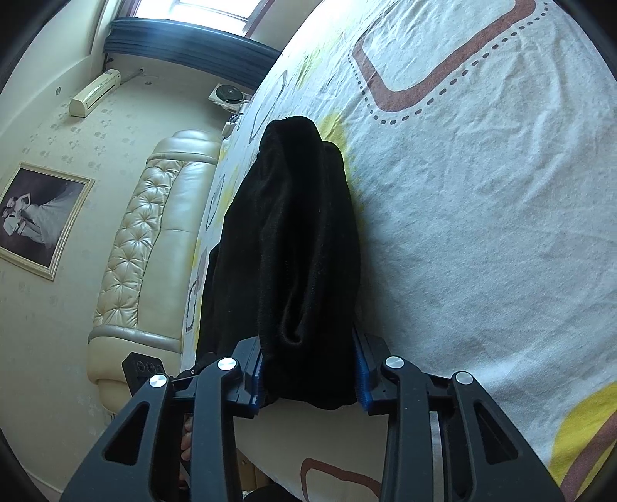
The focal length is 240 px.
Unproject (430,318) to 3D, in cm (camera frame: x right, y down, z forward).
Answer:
(5.5, 2.7, 9.8)

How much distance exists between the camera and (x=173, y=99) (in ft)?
5.692

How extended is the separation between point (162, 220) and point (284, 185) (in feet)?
4.594

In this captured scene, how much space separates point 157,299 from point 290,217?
118.5 cm

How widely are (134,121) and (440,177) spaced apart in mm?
2533

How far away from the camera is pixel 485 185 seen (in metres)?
0.085

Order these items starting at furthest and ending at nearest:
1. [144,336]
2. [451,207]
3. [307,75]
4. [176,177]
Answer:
1. [176,177]
2. [144,336]
3. [307,75]
4. [451,207]

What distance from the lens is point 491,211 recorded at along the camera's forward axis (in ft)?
0.265

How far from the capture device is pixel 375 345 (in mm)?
96

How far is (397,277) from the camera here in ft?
0.398

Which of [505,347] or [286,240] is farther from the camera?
[286,240]

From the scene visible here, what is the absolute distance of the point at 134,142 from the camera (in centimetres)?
143.1

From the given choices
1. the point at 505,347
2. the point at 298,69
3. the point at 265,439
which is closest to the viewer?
the point at 505,347

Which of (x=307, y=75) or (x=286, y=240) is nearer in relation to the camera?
(x=286, y=240)

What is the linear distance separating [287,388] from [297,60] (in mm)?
768

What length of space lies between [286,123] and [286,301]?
0.116 metres

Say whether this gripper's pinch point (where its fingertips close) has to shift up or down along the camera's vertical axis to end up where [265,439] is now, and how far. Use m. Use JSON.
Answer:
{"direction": "down", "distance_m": 0.153}

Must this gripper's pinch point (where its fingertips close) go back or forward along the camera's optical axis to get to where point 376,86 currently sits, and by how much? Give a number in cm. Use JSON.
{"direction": "forward", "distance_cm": 4.2}

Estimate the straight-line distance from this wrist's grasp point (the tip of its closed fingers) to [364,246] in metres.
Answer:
0.059

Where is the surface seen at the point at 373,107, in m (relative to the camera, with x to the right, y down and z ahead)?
(0.054, -0.132, 0.170)

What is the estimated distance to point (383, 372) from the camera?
0.078 meters

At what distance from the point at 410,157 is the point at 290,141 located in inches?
3.04

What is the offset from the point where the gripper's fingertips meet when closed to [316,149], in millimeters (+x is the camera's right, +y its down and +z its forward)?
(2, -107, 11)

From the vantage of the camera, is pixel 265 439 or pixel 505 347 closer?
pixel 505 347

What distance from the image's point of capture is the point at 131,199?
121.2 cm

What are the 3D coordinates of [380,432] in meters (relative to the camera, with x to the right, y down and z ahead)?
(0.036, 0.092, 0.098)

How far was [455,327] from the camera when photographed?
8.6cm
